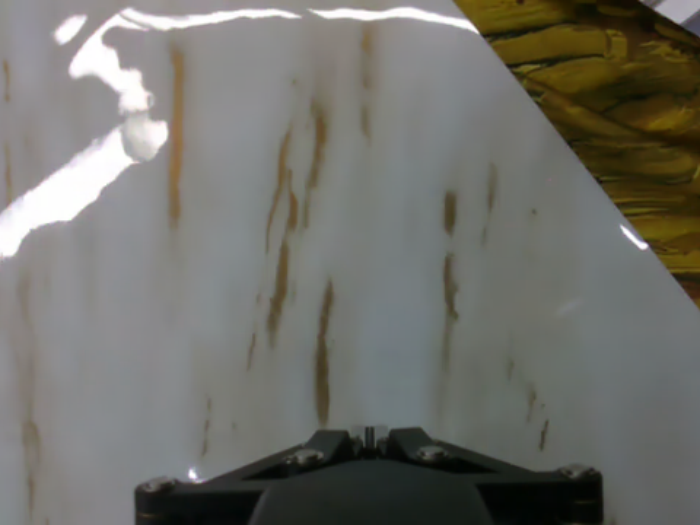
How far does the spot at pixel (235, 432) lie from the point of view of this shot, in metres? Just the number. Answer: 0.326
Estimate the distance from the camera to the spot at pixel (26, 226). In metres, please. Just the number. Answer: 0.352
So how far away from us is the spot at pixel (283, 183) in this picture, in metres? Just the number. Answer: 0.320
